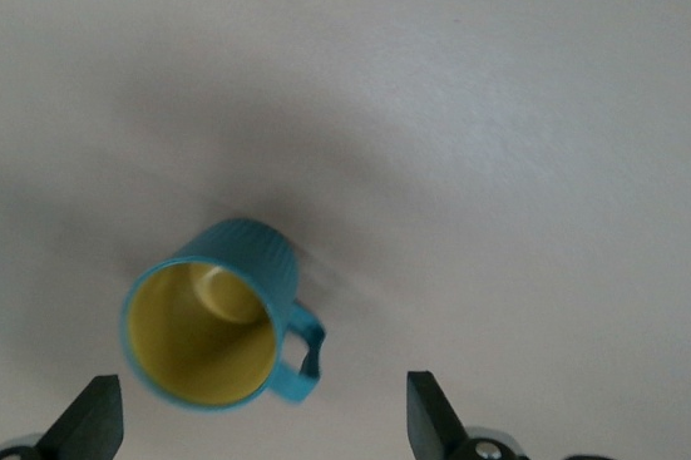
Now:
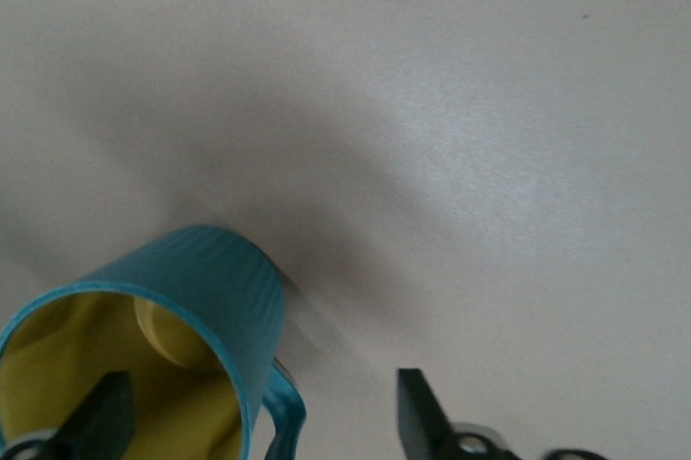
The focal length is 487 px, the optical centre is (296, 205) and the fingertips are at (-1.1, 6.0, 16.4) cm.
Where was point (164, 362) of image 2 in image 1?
[216, 318]
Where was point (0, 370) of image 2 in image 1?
[128, 323]
